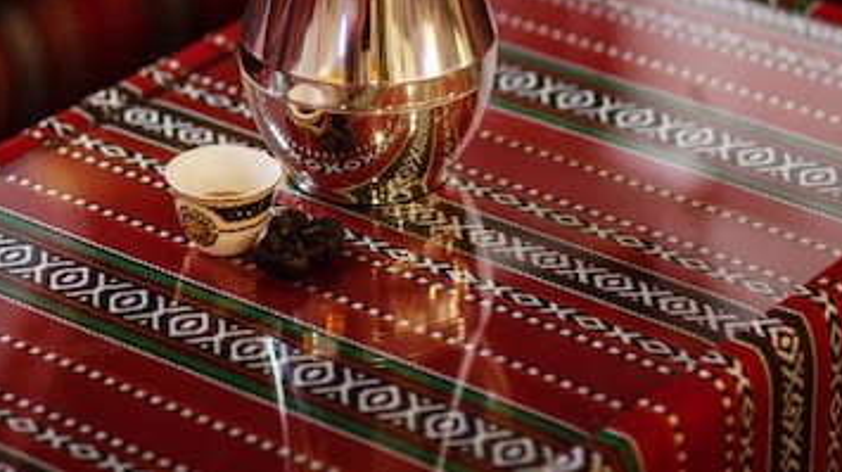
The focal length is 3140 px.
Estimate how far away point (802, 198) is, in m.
1.636
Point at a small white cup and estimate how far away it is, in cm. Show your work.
Pixel: (224, 195)
Opposite edges: (221, 254), (226, 145)
Size in the image = √((226 - 221)² + (254 - 145)²) = 109 px
Real size ≈ 5.5 cm
Distance from the camera = focal length · real size / size in the image = 3140 · 5.5 / 109 = 158.4 cm
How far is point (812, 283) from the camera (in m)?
1.549
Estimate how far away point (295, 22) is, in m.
1.572
